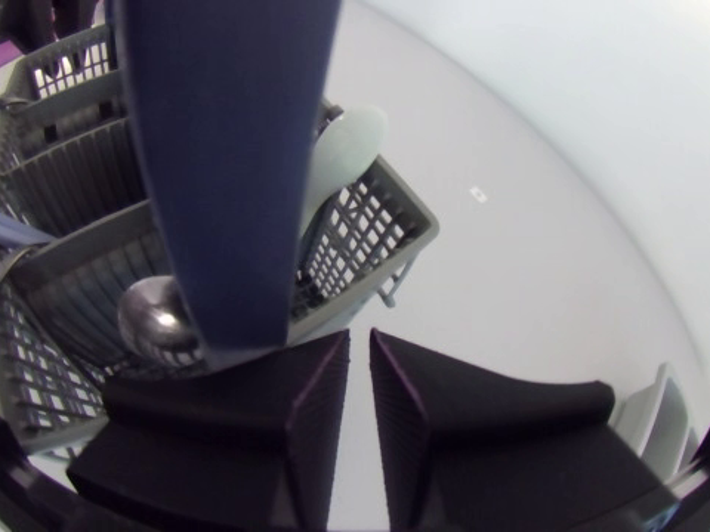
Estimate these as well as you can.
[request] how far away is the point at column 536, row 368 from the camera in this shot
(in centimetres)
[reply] 23.7 cm
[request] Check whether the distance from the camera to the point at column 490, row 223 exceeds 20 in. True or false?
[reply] False
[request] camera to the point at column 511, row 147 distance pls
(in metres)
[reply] 0.401 m
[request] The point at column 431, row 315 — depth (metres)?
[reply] 0.236 m
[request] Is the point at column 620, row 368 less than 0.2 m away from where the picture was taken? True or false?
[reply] False
